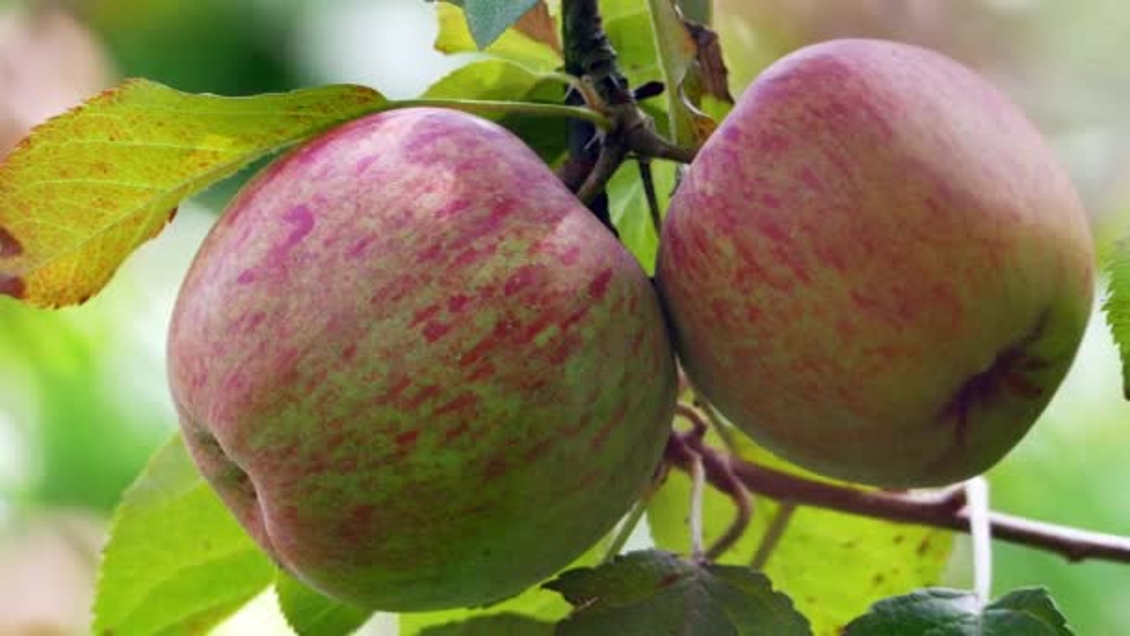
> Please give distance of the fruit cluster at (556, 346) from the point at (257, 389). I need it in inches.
1.7
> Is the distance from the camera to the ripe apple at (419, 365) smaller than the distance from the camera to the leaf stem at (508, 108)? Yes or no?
Yes.
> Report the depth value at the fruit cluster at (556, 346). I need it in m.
0.340
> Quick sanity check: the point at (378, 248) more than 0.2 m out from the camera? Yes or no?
Yes.
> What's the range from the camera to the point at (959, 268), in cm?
33.8
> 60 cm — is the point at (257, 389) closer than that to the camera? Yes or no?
Yes.
